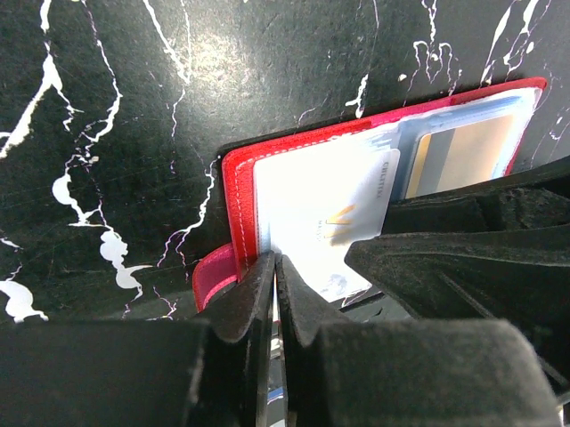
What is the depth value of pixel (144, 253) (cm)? 12.5
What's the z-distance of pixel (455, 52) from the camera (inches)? 5.3
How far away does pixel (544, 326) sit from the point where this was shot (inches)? 4.3
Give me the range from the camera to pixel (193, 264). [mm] 139
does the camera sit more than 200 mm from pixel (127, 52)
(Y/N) N
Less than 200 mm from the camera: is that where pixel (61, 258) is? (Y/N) Y
